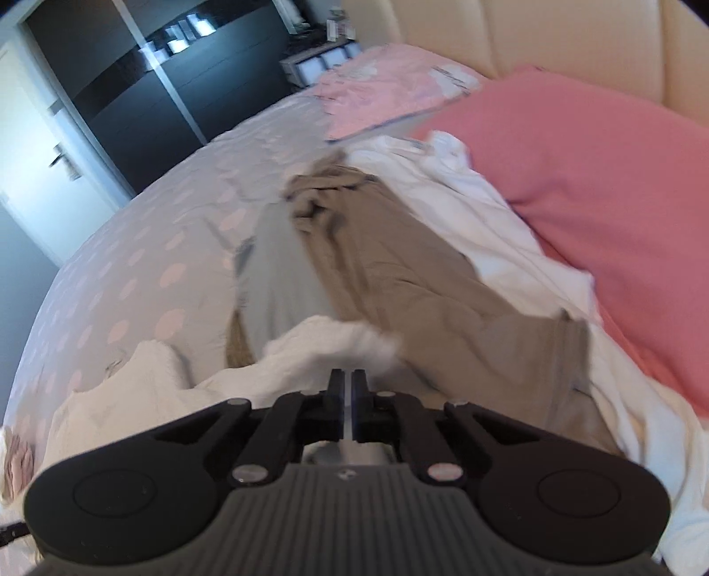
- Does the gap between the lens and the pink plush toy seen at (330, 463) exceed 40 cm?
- Not found
